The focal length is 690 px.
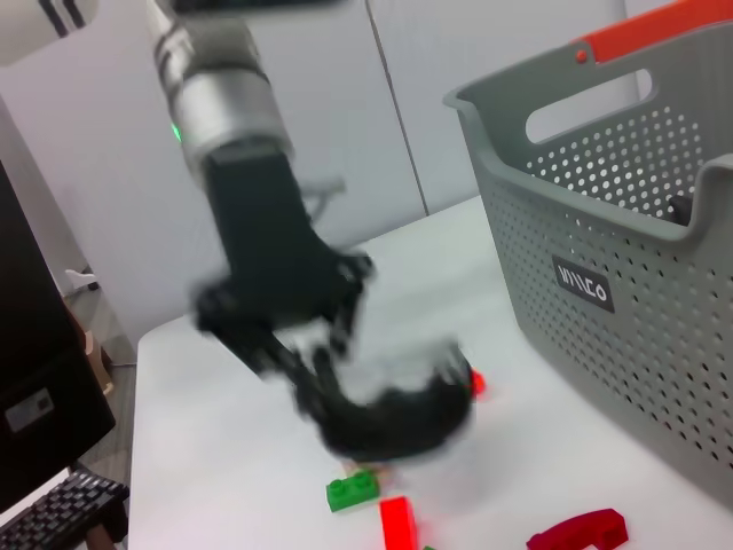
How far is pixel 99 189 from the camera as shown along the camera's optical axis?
2.576 feet

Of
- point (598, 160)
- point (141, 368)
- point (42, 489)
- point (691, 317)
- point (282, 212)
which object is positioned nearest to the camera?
point (691, 317)

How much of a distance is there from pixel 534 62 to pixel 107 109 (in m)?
0.475

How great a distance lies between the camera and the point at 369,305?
69.9 centimetres

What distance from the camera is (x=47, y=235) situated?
10.608 ft

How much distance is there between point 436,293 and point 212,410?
0.775 feet

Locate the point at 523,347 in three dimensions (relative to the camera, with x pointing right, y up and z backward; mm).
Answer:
(118, -54, -544)

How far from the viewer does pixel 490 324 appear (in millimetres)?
591

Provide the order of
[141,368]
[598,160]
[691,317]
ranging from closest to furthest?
[691,317] → [598,160] → [141,368]

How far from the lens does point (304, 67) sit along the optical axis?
79.8cm

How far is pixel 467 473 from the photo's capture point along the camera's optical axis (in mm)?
436

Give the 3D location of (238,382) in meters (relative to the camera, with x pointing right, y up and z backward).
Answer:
(-0.124, -0.096, -0.641)

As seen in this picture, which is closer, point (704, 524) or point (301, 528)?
point (704, 524)

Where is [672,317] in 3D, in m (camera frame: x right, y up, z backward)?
(0.136, -0.018, -0.318)

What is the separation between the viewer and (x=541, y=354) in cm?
52.8

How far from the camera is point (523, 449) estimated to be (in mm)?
439

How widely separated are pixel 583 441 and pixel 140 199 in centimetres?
57.4

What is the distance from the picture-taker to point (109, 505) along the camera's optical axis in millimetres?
879

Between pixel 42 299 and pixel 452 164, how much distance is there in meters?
0.509

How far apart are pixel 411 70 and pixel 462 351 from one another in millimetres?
408

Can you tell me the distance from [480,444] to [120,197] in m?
0.529

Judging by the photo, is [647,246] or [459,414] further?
[459,414]

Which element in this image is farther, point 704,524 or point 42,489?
point 42,489
